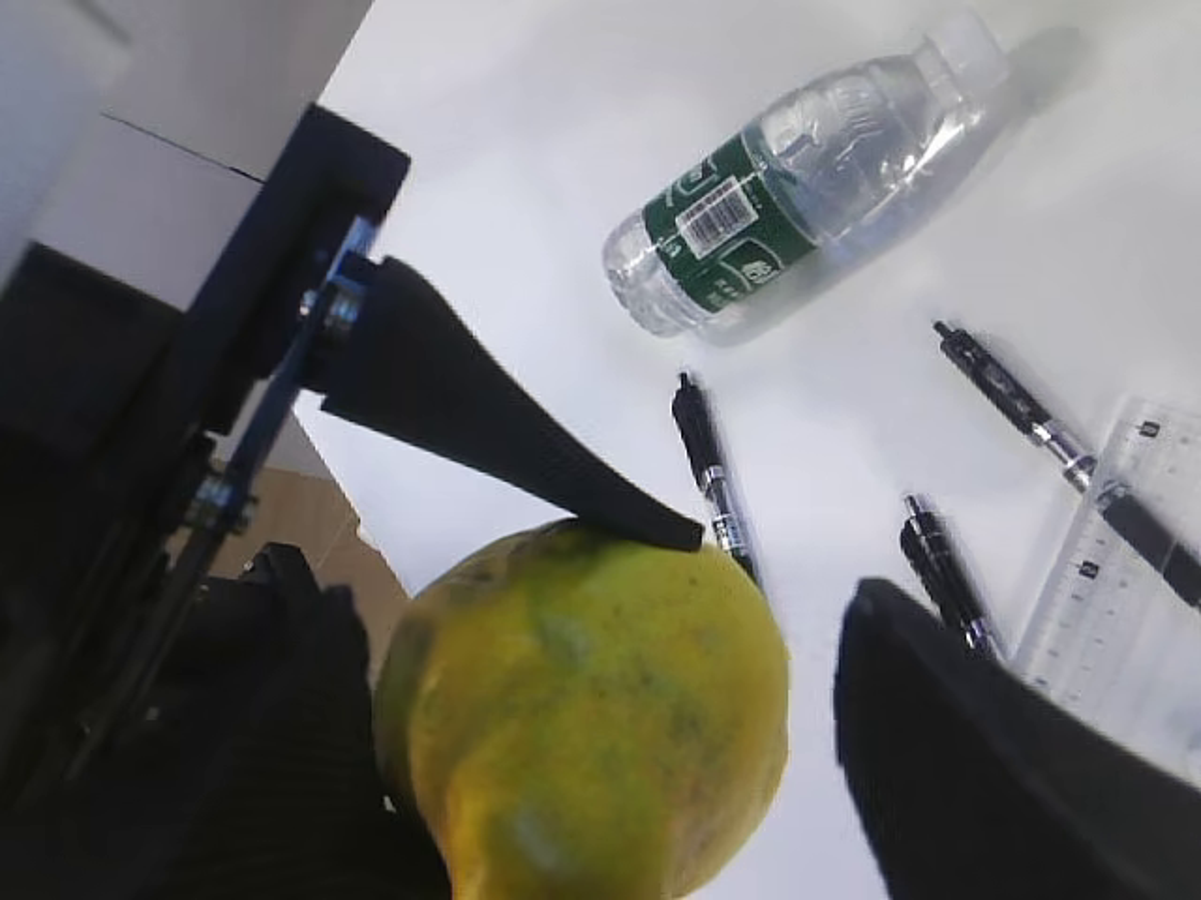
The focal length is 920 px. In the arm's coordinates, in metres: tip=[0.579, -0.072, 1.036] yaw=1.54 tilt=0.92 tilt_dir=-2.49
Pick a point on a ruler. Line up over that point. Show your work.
Ruler: pixel (1111, 642)
Spot straight below the gripper: (1058, 620)
Error right in the image ≈ 0.015 m
Error up in the image ≈ -0.008 m
Image right, in the arm's axes = (cos(yaw), sin(yaw)) = (cos(1.54), sin(1.54)) = (0.031, 1.000)
Image up, in the arm's axes = (-sin(yaw), cos(yaw)) = (-1.000, 0.031)
Move = error right · image right + error up · image up = 0.015 · (0.031, 1.000) + (-0.008) · (-1.000, 0.031) = (0.008, 0.015) m
New position = tip + move = (0.579, -0.072) + (0.008, 0.015) = (0.587, -0.057) m
Length of the move = √(0.008² + 0.015²) = 0.017 m
Already lined up (within 0.02 m)? 0.017 < 0.02, so yes
